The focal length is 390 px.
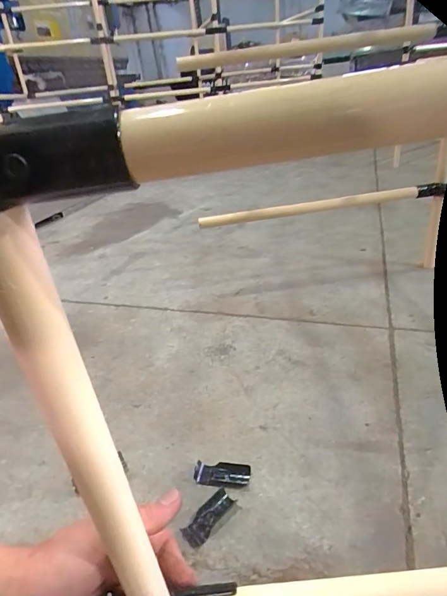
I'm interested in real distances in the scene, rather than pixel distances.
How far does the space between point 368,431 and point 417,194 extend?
0.718 metres

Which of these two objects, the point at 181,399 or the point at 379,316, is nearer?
the point at 181,399

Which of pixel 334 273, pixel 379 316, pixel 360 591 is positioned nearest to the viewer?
pixel 360 591

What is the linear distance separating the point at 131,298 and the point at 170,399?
0.460 metres

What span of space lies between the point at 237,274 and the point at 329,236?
1.534 ft

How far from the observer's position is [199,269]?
1291 mm

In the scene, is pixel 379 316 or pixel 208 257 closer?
pixel 379 316

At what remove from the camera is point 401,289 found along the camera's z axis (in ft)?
3.516

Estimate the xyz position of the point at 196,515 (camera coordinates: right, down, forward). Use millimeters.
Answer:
(-38, 300, 539)

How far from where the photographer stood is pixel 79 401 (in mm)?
201

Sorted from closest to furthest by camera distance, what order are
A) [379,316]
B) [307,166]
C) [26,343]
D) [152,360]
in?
[26,343] → [152,360] → [379,316] → [307,166]

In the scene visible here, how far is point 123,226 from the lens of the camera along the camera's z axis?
180.2cm

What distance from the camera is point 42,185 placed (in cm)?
15.3

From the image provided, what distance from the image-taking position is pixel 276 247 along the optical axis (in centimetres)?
138.7

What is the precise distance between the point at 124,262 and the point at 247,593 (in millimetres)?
1217

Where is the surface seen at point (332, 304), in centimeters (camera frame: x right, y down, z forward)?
(28.3, 1.7, 101.6)

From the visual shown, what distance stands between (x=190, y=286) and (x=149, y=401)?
0.501 m

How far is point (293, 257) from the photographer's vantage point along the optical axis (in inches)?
51.73

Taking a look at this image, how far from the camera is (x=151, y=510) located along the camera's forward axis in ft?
1.014

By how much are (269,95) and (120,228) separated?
173.0 cm

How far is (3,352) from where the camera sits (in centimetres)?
96.0

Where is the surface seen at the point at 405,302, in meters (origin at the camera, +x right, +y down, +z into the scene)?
(0.471, 0.011, 1.012)

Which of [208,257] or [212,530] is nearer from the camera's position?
[212,530]
